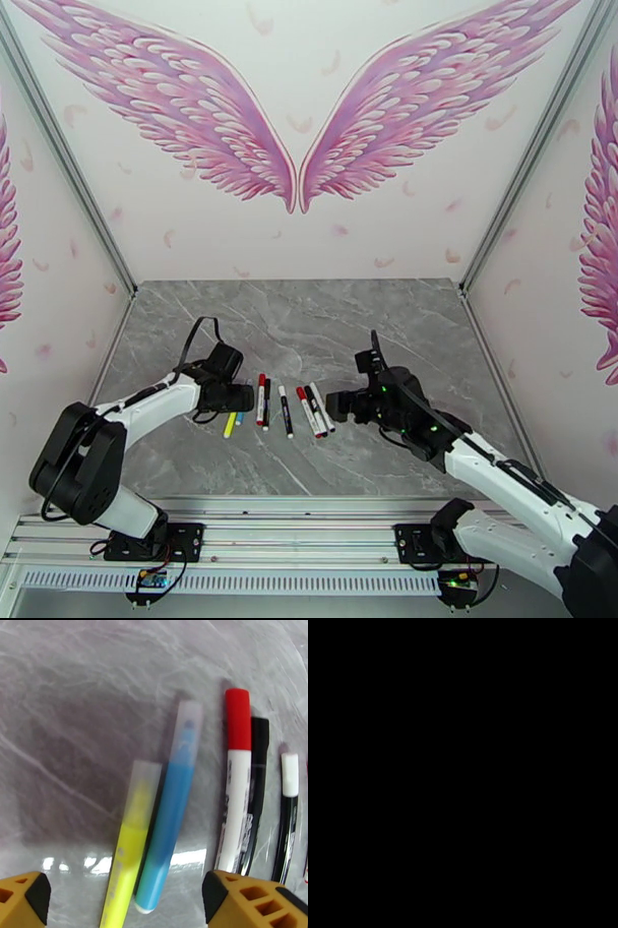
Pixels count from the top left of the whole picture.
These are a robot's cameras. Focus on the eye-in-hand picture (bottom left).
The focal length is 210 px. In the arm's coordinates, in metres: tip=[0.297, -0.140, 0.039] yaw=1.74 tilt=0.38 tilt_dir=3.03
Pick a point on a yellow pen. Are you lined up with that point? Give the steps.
Yellow pen: pixel (132, 847)
Where the gripper would land: (127, 860)
Offset right in the image ≈ 0.003 m
Offset up in the image ≈ 0.009 m
Image right, in the arm's axes = (cos(yaw), sin(yaw)) = (cos(1.74), sin(1.74)) = (-0.168, 0.986)
Image up, in the arm's axes = (-sin(yaw), cos(yaw)) = (-0.986, -0.168)
Move = offset right · image right + offset up · image up = 0.003 · (-0.168, 0.986) + 0.009 · (-0.986, -0.168) = (-0.009, 0.001) m
Goal = tip + move = (0.297, -0.140) + (-0.009, 0.001) = (0.288, -0.139) m
Length of the move = √((-0.009)² + 0.001²) = 0.009 m
Lined up (within 0.02 m)? 0.009 < 0.02, so yes
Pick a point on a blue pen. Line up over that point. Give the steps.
Blue pen: pixel (173, 803)
Where the gripper would land: (127, 860)
Offset right in the image ≈ 0.024 m
Offset up in the image ≈ 0.033 m
Image right, in the arm's axes = (cos(yaw), sin(yaw)) = (cos(1.74), sin(1.74)) = (-0.168, 0.986)
Image up, in the arm's axes = (-sin(yaw), cos(yaw)) = (-0.986, -0.168)
Move = offset right · image right + offset up · image up = 0.024 · (-0.168, 0.986) + 0.033 · (-0.986, -0.168) = (-0.037, 0.018) m
Goal = tip + move = (0.297, -0.140) + (-0.037, 0.018) = (0.260, -0.122) m
Length of the move = √((-0.037)² + 0.018²) = 0.041 m
Lined up before the move (within 0.02 m)? 0.041 ≥ 0.02, so no
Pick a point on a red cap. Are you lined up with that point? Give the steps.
Red cap: pixel (237, 719)
Where the gripper would land: (127, 860)
Offset right in the image ≈ 0.065 m
Offset up in the image ≈ 0.081 m
Image right, in the arm's axes = (cos(yaw), sin(yaw)) = (cos(1.74), sin(1.74)) = (-0.168, 0.986)
Image up, in the arm's axes = (-sin(yaw), cos(yaw)) = (-0.986, -0.168)
Move = offset right · image right + offset up · image up = 0.065 · (-0.168, 0.986) + 0.081 · (-0.986, -0.168) = (-0.091, 0.050) m
Goal = tip + move = (0.297, -0.140) + (-0.091, 0.050) = (0.206, -0.090) m
Length of the move = √((-0.091)² + 0.050²) = 0.104 m
Lined up (within 0.02 m)? 0.104 ≥ 0.02, so no
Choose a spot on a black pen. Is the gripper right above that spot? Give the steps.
Black pen: pixel (257, 782)
Where the gripper would land: (127, 860)
Offset right in the image ≈ 0.083 m
Offset up in the image ≈ 0.044 m
Image right, in the arm's axes = (cos(yaw), sin(yaw)) = (cos(1.74), sin(1.74)) = (-0.168, 0.986)
Image up, in the arm's axes = (-sin(yaw), cos(yaw)) = (-0.986, -0.168)
Move = offset right · image right + offset up · image up = 0.083 · (-0.168, 0.986) + 0.044 · (-0.986, -0.168) = (-0.057, 0.074) m
Goal = tip + move = (0.297, -0.140) + (-0.057, 0.074) = (0.240, -0.066) m
Length of the move = √((-0.057)² + 0.074²) = 0.093 m
Lined up (within 0.02 m)? 0.093 ≥ 0.02, so no
